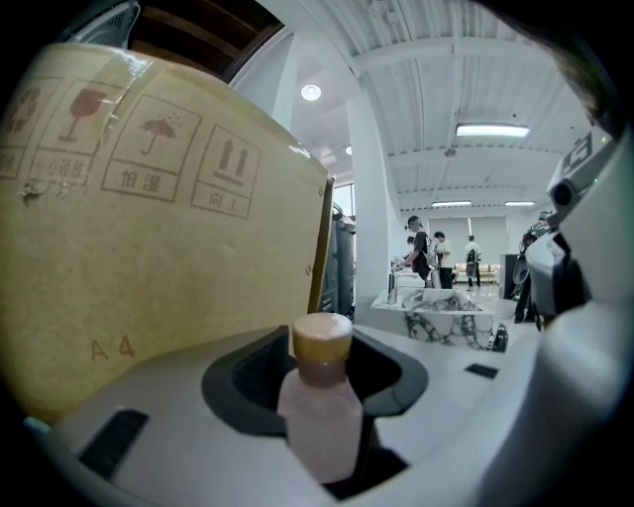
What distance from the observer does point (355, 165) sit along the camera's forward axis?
3.629 ft

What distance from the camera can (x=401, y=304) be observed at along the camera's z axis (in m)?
0.81

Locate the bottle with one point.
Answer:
(322,417)

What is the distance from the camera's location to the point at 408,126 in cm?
156.7

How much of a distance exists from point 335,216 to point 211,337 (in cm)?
95.8

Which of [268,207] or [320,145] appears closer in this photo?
[268,207]

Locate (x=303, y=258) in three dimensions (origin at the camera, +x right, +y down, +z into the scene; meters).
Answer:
(-0.018, 0.007, 0.207)

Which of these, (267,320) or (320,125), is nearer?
(267,320)

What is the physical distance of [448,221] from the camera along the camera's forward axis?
13.892 feet

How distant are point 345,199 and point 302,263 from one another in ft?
17.43

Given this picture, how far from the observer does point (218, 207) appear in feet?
0.33

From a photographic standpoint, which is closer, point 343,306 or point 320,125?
point 343,306

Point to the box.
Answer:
[150, 229]

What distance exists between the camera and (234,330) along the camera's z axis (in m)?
0.12

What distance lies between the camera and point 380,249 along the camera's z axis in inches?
39.63

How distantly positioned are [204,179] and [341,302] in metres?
1.21

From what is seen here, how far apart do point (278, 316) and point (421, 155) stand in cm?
323.5

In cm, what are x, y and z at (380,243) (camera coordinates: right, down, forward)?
(45.3, -7.5, 100.6)

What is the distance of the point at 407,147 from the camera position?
6.602ft
